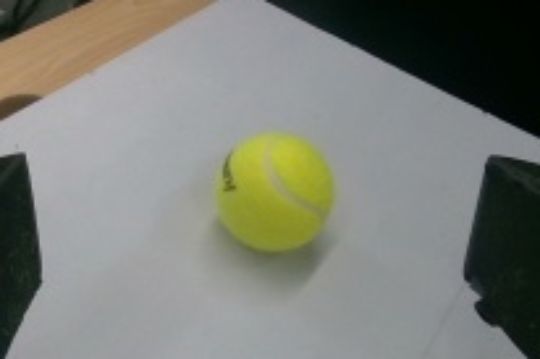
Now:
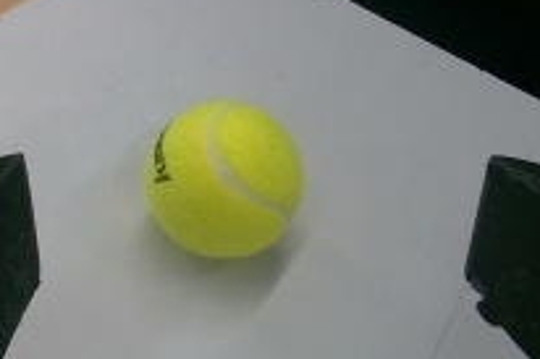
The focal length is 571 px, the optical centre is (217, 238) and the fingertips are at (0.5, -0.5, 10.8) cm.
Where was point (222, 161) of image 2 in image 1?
[273, 175]
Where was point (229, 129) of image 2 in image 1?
[279, 151]
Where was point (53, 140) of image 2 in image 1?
[140, 163]
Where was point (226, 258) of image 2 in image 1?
[275, 251]
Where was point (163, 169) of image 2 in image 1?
[230, 181]
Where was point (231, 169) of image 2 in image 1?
[281, 180]
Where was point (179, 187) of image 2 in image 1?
[242, 194]
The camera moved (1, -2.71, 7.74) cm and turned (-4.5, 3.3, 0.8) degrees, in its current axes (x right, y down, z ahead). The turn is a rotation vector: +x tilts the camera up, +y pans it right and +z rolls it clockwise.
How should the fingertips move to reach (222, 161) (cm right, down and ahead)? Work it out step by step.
Match in image 1: (273, 175)
Lens distortion: small
Without the rotation = (273, 175) rotated by (4.5, -3.3, -0.8) degrees = (239, 129)
Shift in y = 129 − 161 = -32 px
Pixels from centre = 129 − 238 = -109 px
Depth = (focal length × move down − pixels from centre × move ahead) ÷ shift = (571 × (-2.71) − (-109) × 7.74) ÷ (-32) = (-1547.41 − (-843.66)) ÷ (-32) = -703.75 ÷ (-32) = 22.0 cm
Right of the camera = (x − centre x) × depth ÷ focal length = (222 − 217) × 22.0 ÷ 571 = 0.2 cm
Down from the camera = (y − centre y) × depth ÷ focal length = (161 − 238) × 22.0 ÷ 571 = -3.0 cm
Offset = (right, down, depth) − fingertips = (0.2, -3.0, 22.0) − (0.5, -0.5, 10.8) = (-0.3, -2.5, 11.2) cm
Between the fingers? no
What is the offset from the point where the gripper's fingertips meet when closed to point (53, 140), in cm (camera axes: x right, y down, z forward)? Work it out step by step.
Match in image 1: (140, 163)
Lens distortion: small
Without the rotation = (140, 163) rotated by (4.5, -3.3, -0.8) degrees = (104, 117)
Shift in x = 104 − 53 = 51 px
Pixels from centre = 104 − 217 = -113 px
Depth = (focal length × move right − pixels from centre × move ahead) ÷ shift = (571 × 1 − (-113) × 7.74) ÷ 51 = (571 − (-874.62)) ÷ 51 = 1445.62 ÷ 51 = 28.3 cm
Right of the camera = (x − centre x) × depth ÷ focal length = (53 − 217) × 28.3 ÷ 571 = -8.1 cm
Down from the camera = (y − centre y) × depth ÷ focal length = (140 − 238) × 28.3 ÷ 571 = -4.9 cm
Offset = (right, down, depth) − fingertips = (-8.1, -4.9, 28.3) − (0.5, -0.5, 10.8) = (-8.6, -4.4, 17.5) cm
Between the fingers? no
